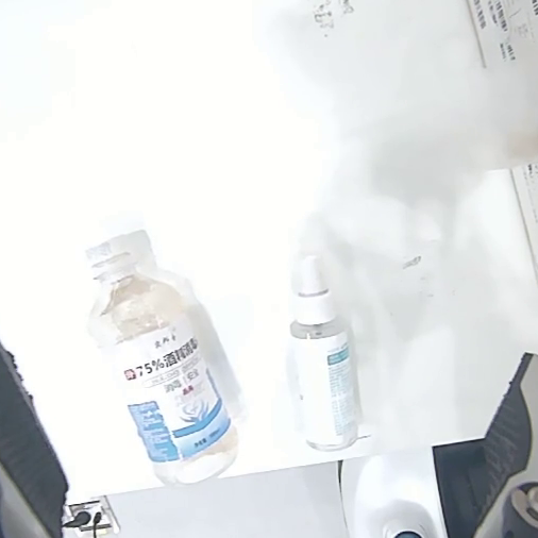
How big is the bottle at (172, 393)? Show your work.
Real size ≈ 17.4 cm
Edges: (103, 244), (210, 475)
Size in the image = sqrt((210 - 103)^2 + (475 - 244)^2) = 255 px
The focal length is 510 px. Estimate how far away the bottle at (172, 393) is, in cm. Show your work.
Distance from the camera = focal length * real size / size in the image = 510 * 17.4 / 255 = 34.8 cm
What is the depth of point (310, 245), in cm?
35.6
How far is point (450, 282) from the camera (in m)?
0.355
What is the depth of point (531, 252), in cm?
34.2
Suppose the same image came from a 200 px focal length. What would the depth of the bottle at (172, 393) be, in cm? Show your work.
Distance from the camera = focal length * real size / size in the image = 200 * 17.4 / 255 = 13.6 cm
